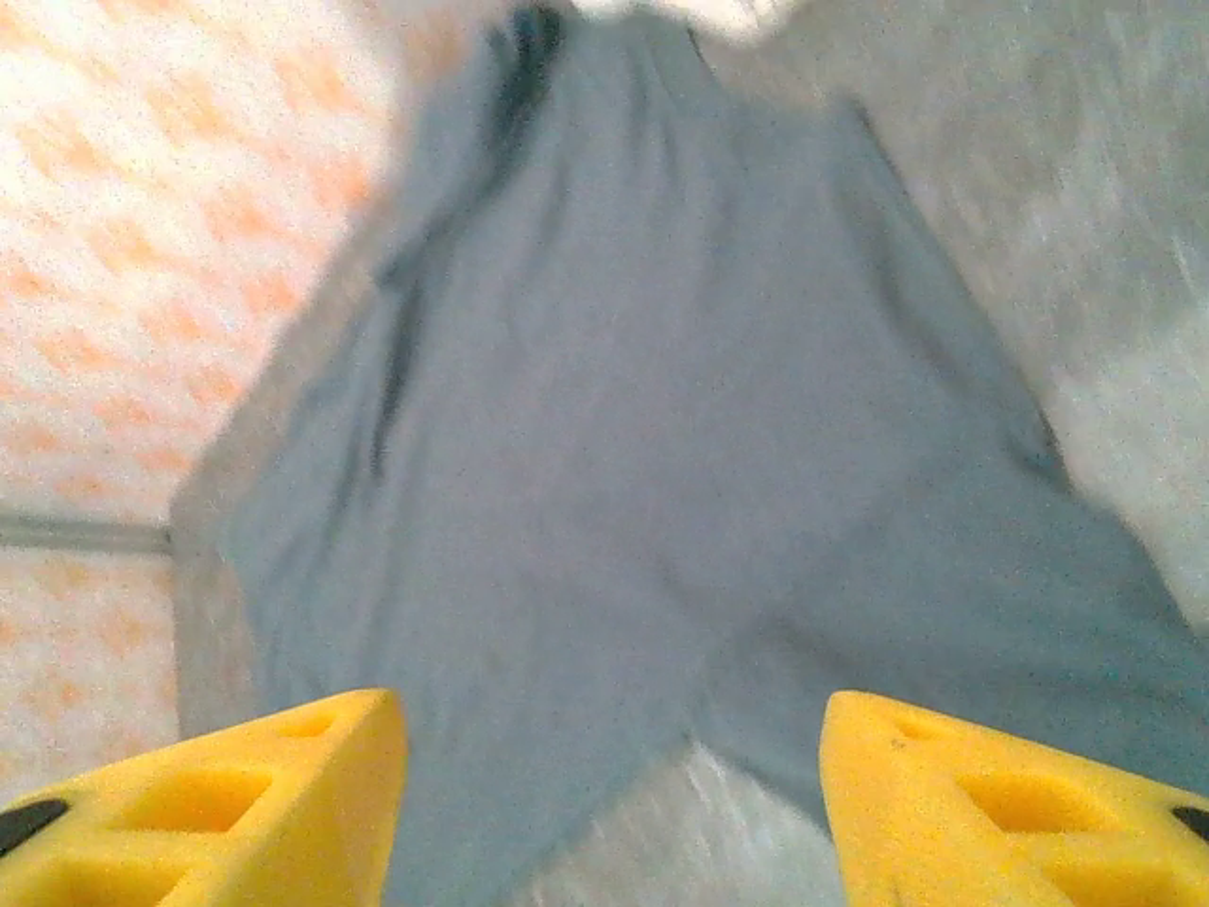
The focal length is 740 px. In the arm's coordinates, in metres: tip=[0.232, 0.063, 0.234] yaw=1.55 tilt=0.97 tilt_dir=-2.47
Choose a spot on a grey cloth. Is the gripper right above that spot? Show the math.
Grey cloth: at (669, 454)
Where the gripper would land: (1055, 657)
Offset right in the image ≈ -0.161 m
Offset up in the image ≈ 0.096 m
Image right, in the arm's axes = (cos(yaw), sin(yaw)) = (cos(1.55), sin(1.55)) = (0.021, 1.000)
Image up, in the arm's axes = (-sin(yaw), cos(yaw)) = (-1.000, 0.021)
Move = offset right × image right + offset up × image up = -0.161 × (0.021, 1.000) + 0.096 × (-1.000, 0.021) = (-0.099, -0.159) m
Goal = tip + move = (0.232, 0.063) + (-0.099, -0.159) = (0.133, -0.096) m
Length of the move = √((-0.099)² + (-0.159)²) = 0.187 m
Lined up (within 0.02 m)? 0.187 ≥ 0.02, so no
